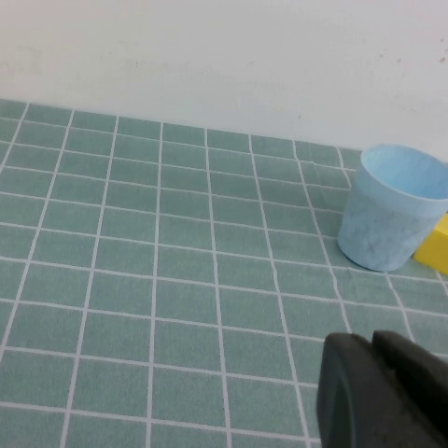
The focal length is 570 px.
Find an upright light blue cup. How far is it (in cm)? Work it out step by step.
Location: (390, 220)
Edges: (378, 269), (413, 149)
Apparent size = √((413 - 378)² + (269 - 149)²) = 125 px
Physical size ≈ 10.9 cm
Depth = focal length × physical size / apparent size = 570 × 10.9 / 125 = 49.7 cm
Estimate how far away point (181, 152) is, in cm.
61.1
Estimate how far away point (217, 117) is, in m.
0.654
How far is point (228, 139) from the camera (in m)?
0.647
